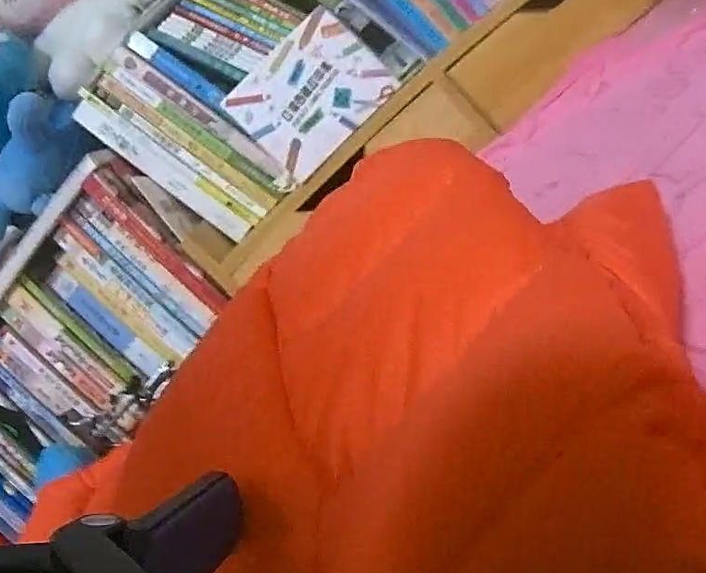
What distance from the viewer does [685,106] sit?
31.0 centimetres

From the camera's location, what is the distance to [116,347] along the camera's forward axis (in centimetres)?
62.5

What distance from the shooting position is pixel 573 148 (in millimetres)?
388

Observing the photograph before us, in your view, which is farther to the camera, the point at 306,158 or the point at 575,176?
the point at 306,158

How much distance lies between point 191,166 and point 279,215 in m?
0.11

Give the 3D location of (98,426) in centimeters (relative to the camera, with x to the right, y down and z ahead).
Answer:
(-24.1, 12.7, 60.8)

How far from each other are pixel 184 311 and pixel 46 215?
0.500 ft

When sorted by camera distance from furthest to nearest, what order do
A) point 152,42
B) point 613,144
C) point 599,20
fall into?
point 152,42
point 599,20
point 613,144

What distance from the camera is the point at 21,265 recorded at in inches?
22.58

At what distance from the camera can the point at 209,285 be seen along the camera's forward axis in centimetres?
56.3

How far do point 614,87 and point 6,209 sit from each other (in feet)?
1.71

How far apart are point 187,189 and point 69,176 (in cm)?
10.8

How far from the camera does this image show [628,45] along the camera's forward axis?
45.2 centimetres

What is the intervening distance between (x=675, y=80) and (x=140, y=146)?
445 mm

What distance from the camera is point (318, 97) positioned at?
0.52 metres

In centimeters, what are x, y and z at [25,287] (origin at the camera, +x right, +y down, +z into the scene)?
(-30.5, -0.2, 58.9)

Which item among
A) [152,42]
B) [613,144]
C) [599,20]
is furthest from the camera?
[152,42]

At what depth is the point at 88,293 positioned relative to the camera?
607 mm

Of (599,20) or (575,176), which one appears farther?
(599,20)

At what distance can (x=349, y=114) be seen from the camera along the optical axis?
52.2cm

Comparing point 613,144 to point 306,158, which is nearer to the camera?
point 613,144

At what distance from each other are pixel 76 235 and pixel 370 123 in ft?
0.91

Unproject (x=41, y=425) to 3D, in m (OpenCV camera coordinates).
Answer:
(-0.300, 0.127, 0.602)
